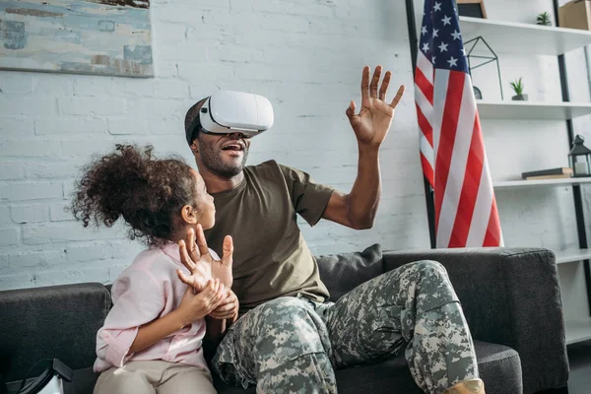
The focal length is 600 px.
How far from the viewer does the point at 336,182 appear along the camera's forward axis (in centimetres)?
270

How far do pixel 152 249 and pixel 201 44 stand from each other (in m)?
1.25

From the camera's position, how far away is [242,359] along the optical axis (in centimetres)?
140

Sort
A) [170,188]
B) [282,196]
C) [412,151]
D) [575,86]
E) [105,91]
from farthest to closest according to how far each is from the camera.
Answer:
[575,86] → [412,151] → [105,91] → [282,196] → [170,188]

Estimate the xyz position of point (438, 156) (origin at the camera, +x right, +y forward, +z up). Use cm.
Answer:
(62, 262, 18)

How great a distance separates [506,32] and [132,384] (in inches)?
97.5

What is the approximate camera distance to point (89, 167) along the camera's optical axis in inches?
64.2

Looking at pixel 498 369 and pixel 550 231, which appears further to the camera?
pixel 550 231

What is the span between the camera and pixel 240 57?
2.54 meters

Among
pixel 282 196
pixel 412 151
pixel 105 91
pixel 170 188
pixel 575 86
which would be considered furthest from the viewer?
pixel 575 86

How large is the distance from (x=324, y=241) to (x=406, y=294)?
1290 mm

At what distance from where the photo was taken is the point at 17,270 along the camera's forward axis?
211 cm

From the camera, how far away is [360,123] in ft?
5.75

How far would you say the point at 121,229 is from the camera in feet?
7.43

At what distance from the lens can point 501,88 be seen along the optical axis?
3145mm

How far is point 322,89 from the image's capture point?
2721 millimetres

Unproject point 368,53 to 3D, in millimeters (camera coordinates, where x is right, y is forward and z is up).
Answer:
(347, 2852, 678)

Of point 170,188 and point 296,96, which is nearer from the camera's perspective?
point 170,188

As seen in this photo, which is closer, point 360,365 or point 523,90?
point 360,365

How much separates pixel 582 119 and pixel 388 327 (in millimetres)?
2588

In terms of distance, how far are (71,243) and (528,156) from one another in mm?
2335

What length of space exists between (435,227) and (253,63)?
1066mm

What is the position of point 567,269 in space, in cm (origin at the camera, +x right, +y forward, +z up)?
(149, 330, -40)
